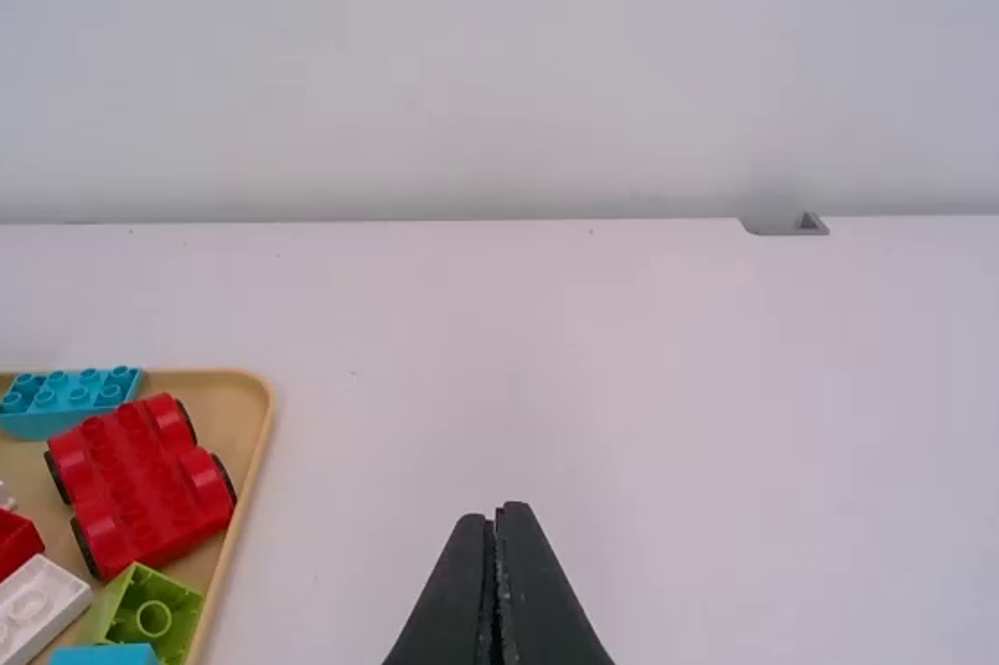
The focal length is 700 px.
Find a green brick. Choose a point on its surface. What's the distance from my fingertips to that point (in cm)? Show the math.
Where the fingertips would meet: pixel (496, 547), depth ≈ 9.5 cm
Green brick: pixel (151, 619), depth ≈ 26.0 cm
Forward = object depth - fingertip depth = 26.0 - 9.5 = 16.5 cm
Right of the fingertips ≈ -12.8 cm
Down from the fingertips ≈ 8.8 cm
Total distance = √(forward² + right² + down²) = √(16.5² + (-12.8)² + 8.8²) = 22.7 cm
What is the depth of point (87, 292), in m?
0.475
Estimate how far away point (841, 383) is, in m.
0.402
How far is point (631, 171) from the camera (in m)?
0.577
